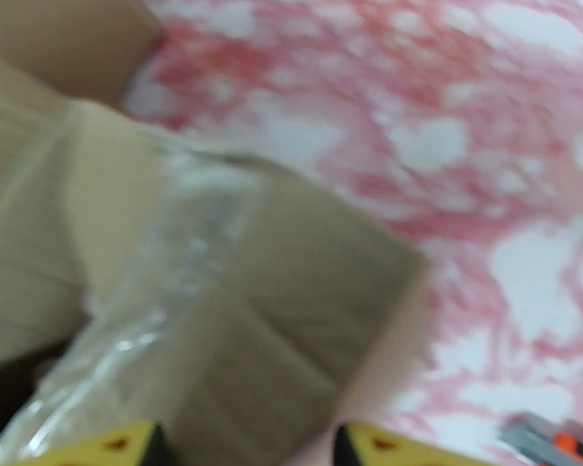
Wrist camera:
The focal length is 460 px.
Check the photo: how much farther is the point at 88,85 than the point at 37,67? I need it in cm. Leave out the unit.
4.8
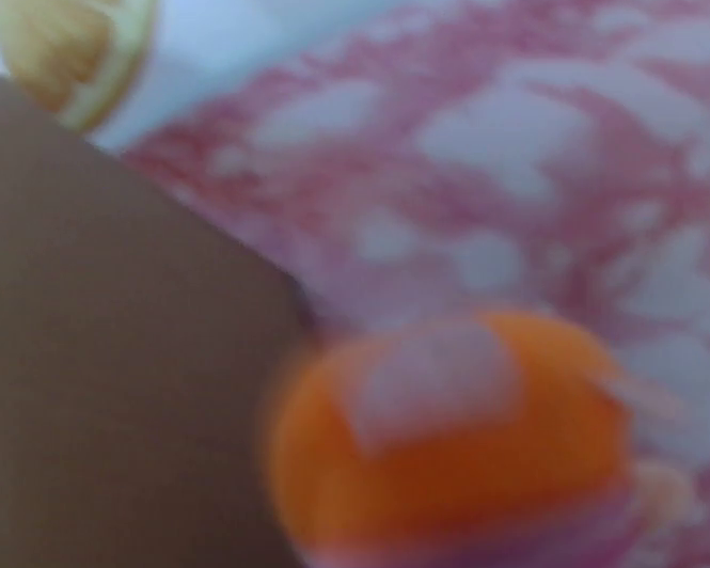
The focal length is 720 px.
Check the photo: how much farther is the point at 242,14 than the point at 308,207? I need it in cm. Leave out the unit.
6.2
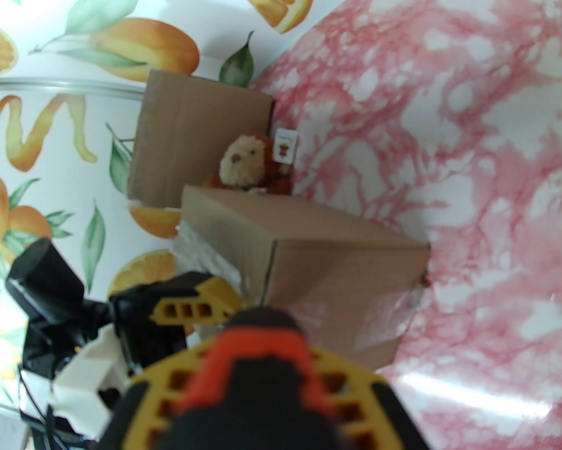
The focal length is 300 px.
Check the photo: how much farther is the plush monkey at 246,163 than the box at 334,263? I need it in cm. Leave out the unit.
24.4
